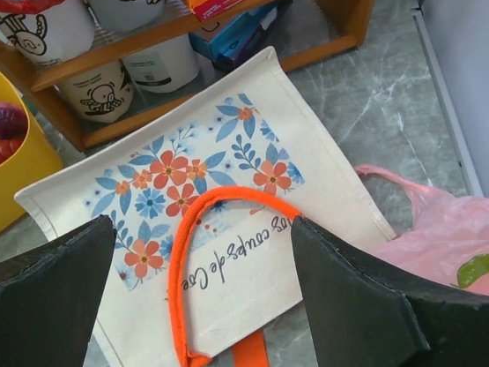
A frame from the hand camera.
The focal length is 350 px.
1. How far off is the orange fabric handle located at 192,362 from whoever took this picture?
~35 cm
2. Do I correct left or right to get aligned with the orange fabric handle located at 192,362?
left
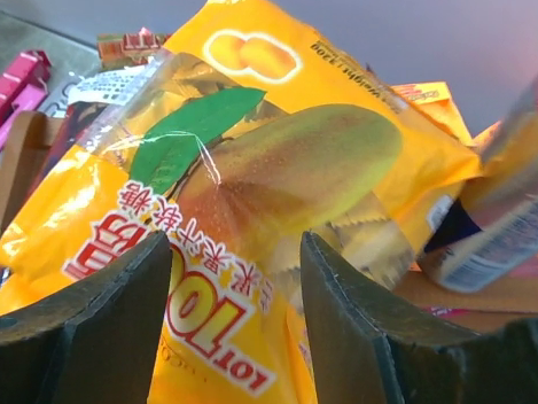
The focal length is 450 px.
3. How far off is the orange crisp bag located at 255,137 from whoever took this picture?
~15 cm
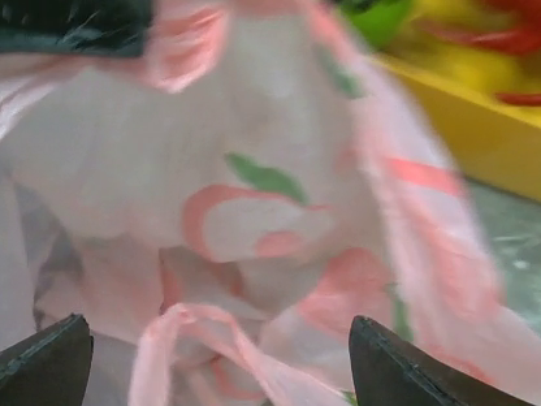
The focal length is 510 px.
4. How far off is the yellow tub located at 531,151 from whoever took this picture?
~25 cm
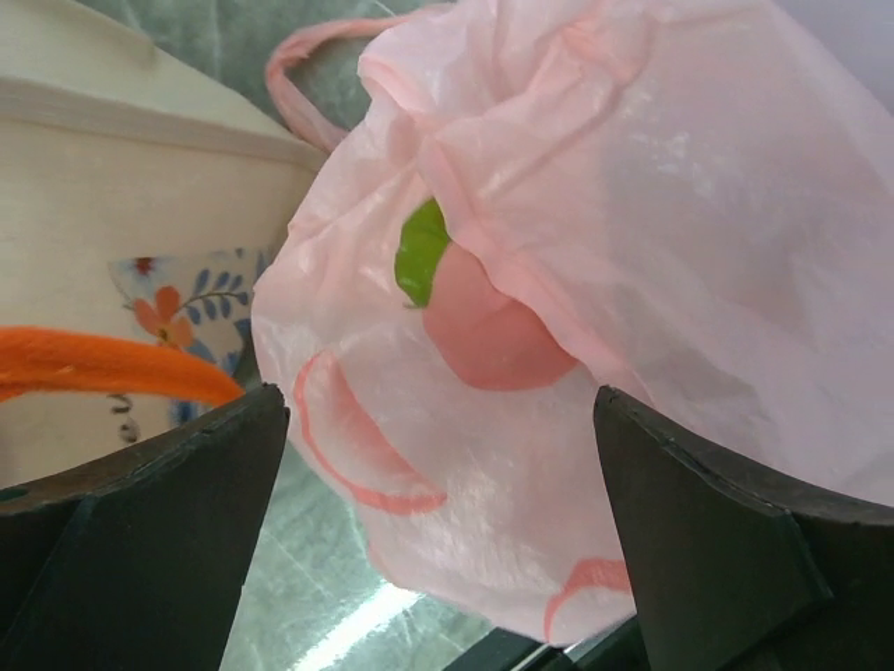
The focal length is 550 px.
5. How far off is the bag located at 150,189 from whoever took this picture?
~21 cm
